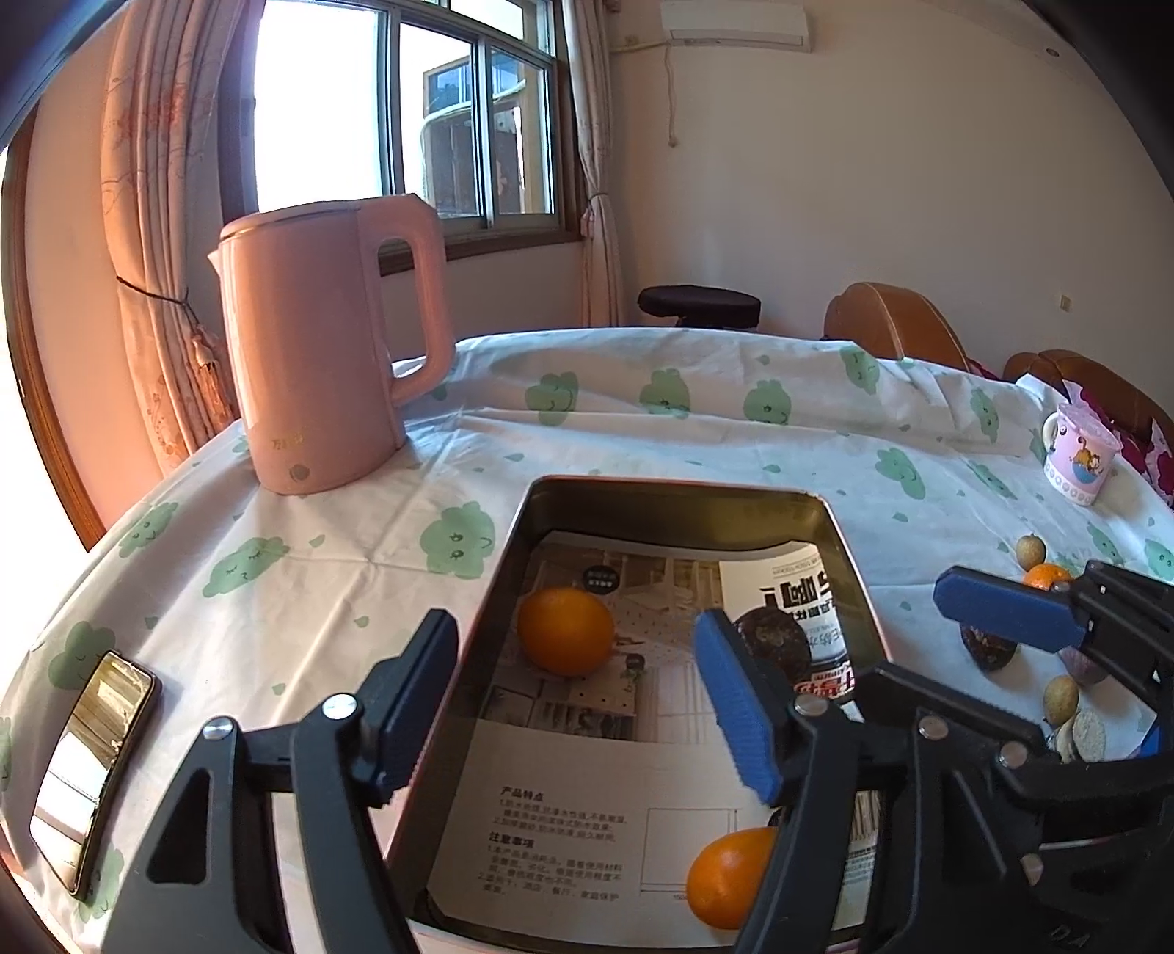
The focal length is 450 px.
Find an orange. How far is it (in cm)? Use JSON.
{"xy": [564, 630], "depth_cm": 16.4}
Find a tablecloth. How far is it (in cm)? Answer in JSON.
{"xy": [734, 440], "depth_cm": 33.8}
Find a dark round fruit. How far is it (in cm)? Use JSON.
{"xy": [770, 635], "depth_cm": 16.0}
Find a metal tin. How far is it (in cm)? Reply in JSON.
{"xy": [837, 544], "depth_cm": 17.7}
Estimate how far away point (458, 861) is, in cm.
11.0
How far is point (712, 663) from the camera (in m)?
0.100
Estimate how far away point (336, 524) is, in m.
0.269
